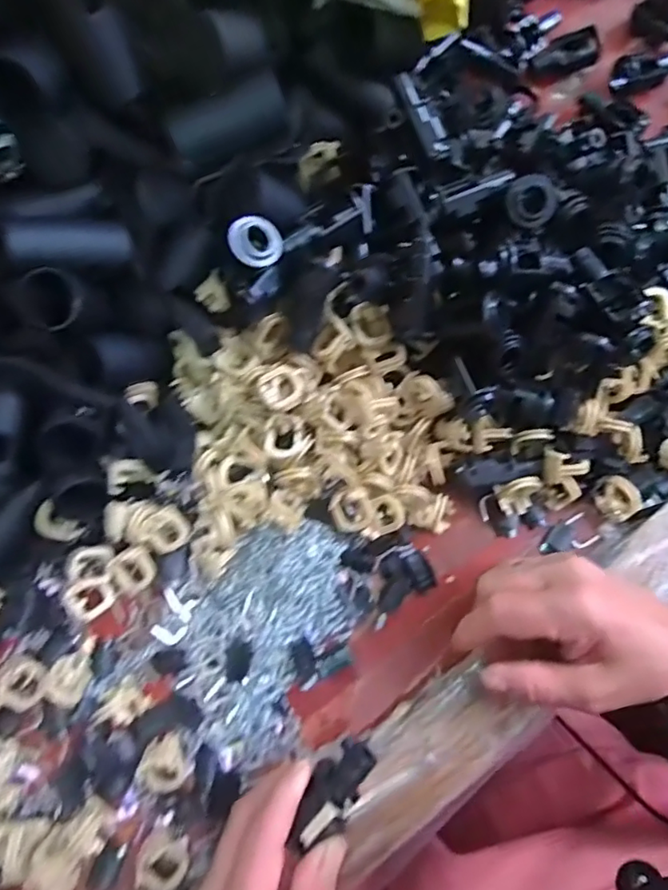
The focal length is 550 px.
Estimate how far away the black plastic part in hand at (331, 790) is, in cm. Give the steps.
Endpoints: (356, 739), (299, 857)
Real span ≈ 6.0 cm
Apparent span = √((356 - 299)² + (857 - 739)²) = 131 px
Distance from the camera = focal length × real span / apparent span = 550 × 6.0 / 131 = 25.2 cm
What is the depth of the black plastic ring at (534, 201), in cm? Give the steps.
Endpoints: (532, 174), (532, 230)
Real span ≈ 3.1 cm
Apparent span = 230 - 174 = 56 px
Distance from the camera = focal length × real span / apparent span = 550 × 3.1 / 56 = 30.4 cm
